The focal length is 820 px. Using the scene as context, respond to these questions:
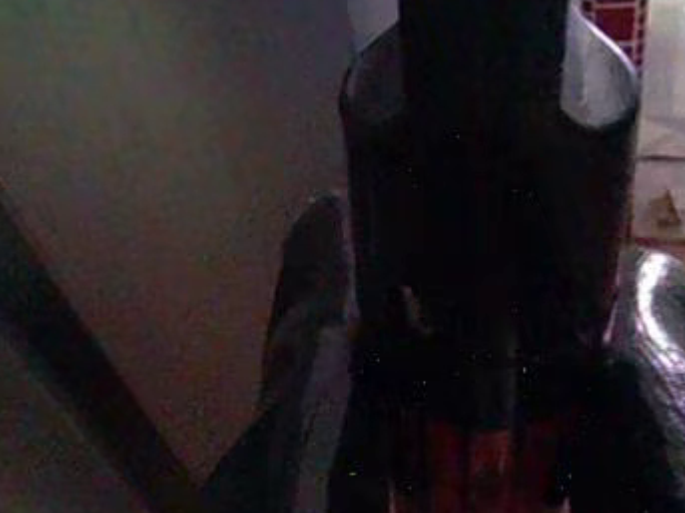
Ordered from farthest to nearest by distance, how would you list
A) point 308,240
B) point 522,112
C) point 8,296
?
point 8,296
point 308,240
point 522,112

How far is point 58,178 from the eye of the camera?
0.507m

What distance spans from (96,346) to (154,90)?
0.601 feet

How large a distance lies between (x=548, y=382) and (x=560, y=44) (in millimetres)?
31

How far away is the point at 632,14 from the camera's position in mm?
880

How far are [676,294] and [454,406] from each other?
2.8 centimetres

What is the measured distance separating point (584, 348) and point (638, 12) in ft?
2.964

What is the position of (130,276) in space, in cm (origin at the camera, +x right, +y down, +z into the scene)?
(-14.3, 1.4, 57.2)

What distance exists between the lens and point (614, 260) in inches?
2.67

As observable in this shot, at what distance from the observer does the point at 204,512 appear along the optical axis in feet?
0.213

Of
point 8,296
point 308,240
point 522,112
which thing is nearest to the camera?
point 522,112

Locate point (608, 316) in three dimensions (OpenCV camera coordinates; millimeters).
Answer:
(25, 6, 74)

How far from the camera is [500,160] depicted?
0.195ft

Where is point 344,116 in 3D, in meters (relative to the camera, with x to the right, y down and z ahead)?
(0.000, -0.011, 0.066)

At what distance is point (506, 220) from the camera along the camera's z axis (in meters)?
0.062

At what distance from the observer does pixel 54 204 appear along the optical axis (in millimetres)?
505

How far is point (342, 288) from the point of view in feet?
0.281

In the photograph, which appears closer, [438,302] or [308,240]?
[438,302]

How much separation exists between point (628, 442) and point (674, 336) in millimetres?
13

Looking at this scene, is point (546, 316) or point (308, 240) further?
point (308, 240)

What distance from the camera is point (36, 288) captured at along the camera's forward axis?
511 millimetres

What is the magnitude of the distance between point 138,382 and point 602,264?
563 millimetres

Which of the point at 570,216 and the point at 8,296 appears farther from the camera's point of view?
the point at 8,296
